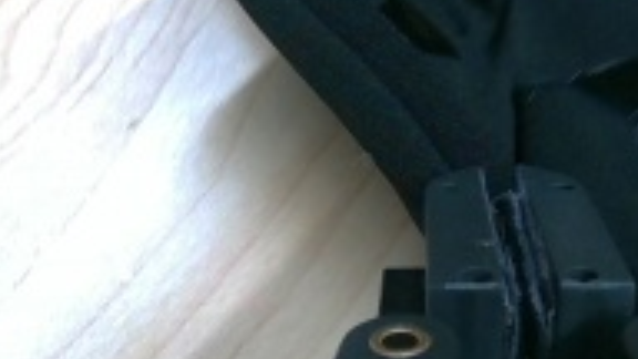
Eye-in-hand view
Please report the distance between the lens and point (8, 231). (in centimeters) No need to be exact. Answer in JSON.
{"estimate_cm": 13}
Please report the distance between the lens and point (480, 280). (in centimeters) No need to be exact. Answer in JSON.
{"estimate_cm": 8}
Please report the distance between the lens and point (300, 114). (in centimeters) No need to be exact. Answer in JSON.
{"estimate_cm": 14}
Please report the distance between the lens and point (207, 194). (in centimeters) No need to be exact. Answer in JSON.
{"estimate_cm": 13}
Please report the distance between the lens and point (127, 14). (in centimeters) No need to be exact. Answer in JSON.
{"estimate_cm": 15}
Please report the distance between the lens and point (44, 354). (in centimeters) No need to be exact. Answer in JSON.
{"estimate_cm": 12}
